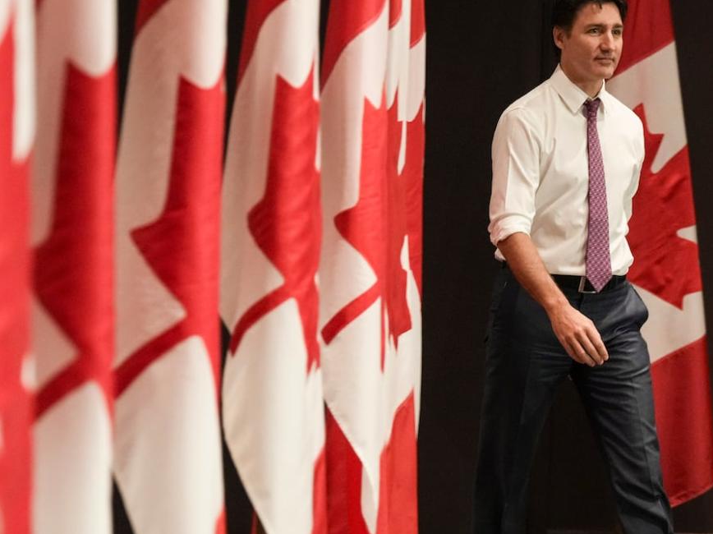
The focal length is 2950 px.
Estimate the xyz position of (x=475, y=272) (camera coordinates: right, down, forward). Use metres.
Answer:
(0.40, 0.02, 10.00)

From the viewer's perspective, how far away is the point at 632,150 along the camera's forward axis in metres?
7.37

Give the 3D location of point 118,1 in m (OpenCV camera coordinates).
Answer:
(-0.80, -0.90, 9.95)

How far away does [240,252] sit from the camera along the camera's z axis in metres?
4.21

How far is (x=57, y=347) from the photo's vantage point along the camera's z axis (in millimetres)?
2786

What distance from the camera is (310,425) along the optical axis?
4.37 m

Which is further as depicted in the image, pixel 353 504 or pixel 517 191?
pixel 517 191

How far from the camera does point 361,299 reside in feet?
16.7

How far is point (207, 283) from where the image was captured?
3.37 m

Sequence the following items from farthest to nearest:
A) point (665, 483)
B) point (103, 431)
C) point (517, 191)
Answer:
point (665, 483) > point (517, 191) > point (103, 431)

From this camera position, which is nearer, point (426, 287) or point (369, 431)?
point (369, 431)

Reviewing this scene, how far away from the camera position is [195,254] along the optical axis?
10.9 feet

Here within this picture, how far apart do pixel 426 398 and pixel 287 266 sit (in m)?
5.95

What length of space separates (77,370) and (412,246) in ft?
14.8

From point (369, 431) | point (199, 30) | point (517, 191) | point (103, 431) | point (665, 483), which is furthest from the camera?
point (665, 483)

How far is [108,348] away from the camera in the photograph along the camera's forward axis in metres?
2.80

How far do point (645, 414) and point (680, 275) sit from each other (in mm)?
2407

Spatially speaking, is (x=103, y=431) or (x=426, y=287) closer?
(x=103, y=431)

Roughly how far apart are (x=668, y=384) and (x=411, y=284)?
8.84ft

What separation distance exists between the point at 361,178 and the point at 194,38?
1.71 metres

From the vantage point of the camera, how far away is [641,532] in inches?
267

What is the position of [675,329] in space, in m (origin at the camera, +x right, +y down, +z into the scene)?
(1.01, 0.20, 9.33)

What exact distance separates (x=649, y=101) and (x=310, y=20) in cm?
526
